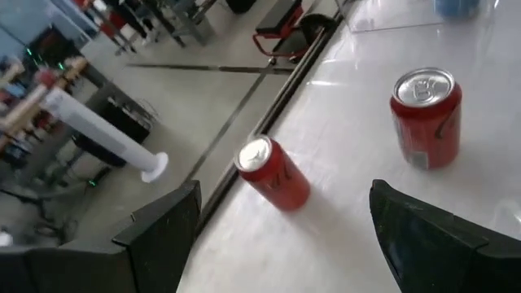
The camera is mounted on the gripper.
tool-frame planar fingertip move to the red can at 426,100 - Right by 15.1 cm, up by 1.2 cm
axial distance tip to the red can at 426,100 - 16.4 cm
